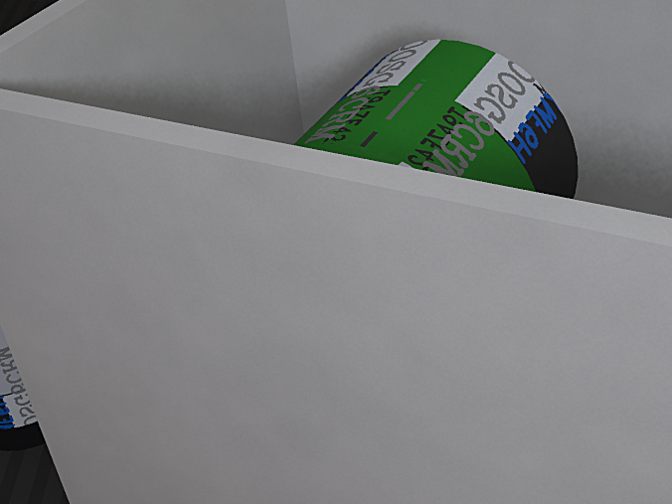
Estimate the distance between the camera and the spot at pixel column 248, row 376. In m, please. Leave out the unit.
0.312

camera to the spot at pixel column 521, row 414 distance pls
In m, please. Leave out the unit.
0.263

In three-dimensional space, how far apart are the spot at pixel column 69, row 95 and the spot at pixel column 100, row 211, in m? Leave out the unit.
0.075

